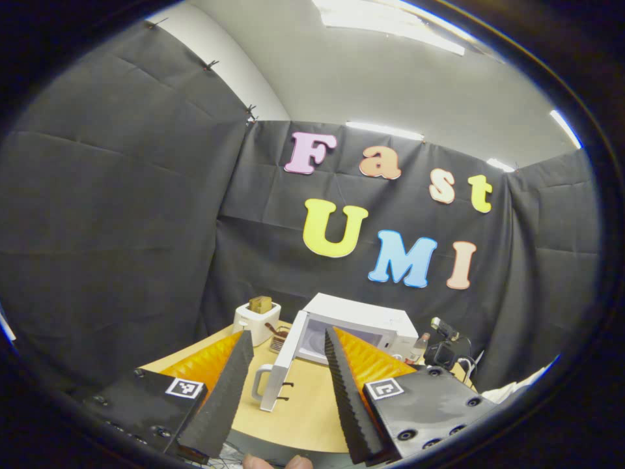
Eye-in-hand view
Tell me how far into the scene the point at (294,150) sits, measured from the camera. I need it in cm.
127.8 centimeters
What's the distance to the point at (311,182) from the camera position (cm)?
122.7 centimeters
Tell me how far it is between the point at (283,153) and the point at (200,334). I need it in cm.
144.0 centimeters
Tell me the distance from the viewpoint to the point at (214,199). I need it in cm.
108.8 centimeters
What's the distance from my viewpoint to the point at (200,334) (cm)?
101.3 centimeters
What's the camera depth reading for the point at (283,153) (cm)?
128.0 centimeters
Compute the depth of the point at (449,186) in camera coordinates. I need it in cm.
114.3 centimeters
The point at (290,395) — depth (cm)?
46.3 centimeters
